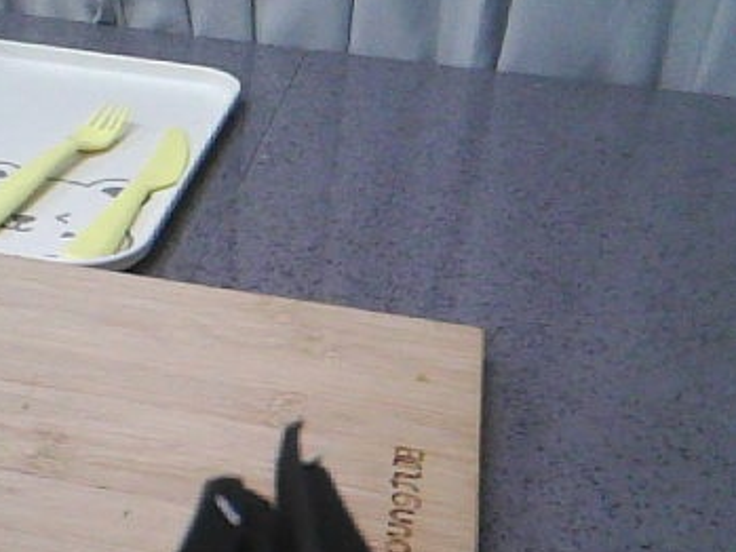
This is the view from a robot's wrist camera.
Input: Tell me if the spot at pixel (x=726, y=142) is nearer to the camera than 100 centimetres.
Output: Yep
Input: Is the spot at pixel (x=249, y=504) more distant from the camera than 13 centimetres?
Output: Nope
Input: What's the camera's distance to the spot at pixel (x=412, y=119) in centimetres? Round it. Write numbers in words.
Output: Sixty-eight centimetres
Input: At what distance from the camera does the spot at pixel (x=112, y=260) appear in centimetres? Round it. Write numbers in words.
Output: Forty-five centimetres
